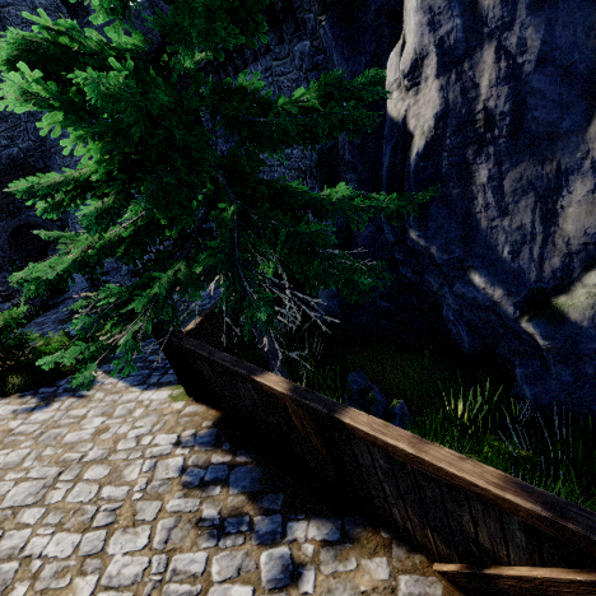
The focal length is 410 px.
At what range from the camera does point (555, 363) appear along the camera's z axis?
6.07 meters

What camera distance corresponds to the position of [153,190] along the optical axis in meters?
4.14

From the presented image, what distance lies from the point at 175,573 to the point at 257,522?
2.95ft

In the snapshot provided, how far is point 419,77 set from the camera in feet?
22.5

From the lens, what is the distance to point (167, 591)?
3.89 meters

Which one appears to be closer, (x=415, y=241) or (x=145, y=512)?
(x=145, y=512)

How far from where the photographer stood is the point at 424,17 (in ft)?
21.7

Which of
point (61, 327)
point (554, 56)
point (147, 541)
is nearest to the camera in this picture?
point (147, 541)

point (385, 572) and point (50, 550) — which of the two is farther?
point (50, 550)

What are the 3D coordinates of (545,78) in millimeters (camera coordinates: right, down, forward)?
(3619, -3206, 5828)

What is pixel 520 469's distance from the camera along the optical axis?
5463 millimetres

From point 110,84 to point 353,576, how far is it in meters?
4.85

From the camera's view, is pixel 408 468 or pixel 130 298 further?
pixel 130 298

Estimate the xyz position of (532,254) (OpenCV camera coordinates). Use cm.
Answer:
(360, -67, 614)

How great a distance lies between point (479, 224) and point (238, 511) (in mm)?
5443

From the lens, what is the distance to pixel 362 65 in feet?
28.4

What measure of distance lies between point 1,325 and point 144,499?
5.95 m

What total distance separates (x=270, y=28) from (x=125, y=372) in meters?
11.4

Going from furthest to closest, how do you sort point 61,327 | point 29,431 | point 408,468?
point 61,327 → point 29,431 → point 408,468

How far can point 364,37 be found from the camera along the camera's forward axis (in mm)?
8604

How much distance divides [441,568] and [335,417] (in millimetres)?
1685

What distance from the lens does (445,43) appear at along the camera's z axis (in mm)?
6463

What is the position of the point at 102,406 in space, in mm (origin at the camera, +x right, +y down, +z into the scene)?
(-3306, 1843, 7007)
